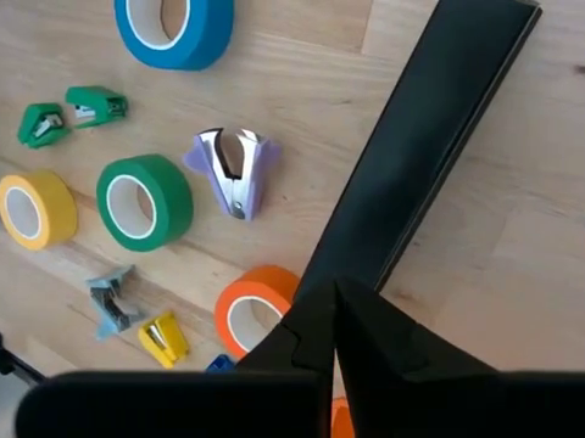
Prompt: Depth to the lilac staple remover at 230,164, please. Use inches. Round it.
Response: 10 in

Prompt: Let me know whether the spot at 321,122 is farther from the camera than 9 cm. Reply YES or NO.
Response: YES

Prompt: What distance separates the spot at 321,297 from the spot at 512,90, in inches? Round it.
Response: 6 in

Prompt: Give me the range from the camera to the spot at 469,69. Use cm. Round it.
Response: 14 cm

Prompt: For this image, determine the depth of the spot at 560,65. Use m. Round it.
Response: 0.16 m

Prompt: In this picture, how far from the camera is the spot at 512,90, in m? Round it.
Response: 0.17 m

